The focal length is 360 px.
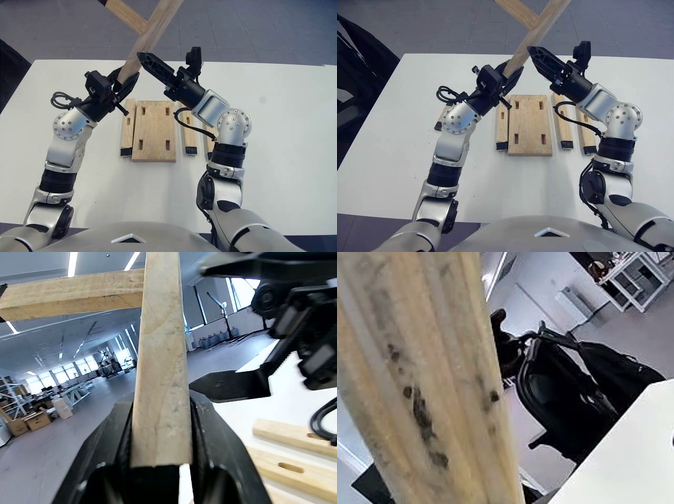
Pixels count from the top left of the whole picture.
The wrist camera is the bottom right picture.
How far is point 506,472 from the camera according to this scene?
0.323ft

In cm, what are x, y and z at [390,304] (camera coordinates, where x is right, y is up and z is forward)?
(-2.5, 1.6, 7.9)

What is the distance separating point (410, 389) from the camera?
0.286 feet

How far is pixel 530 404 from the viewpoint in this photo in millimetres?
863

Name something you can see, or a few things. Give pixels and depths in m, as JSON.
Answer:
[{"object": "leg", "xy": [381, 301], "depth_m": 0.079}]

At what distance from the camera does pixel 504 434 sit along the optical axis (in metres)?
0.099

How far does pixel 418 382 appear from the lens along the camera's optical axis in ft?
0.284

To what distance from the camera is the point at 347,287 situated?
0.249 ft

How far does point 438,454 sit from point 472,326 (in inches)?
1.37

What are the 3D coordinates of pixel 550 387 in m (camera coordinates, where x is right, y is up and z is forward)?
(0.110, -0.024, 0.881)

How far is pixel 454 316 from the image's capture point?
0.276 ft

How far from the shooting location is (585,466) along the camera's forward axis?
2.375 ft
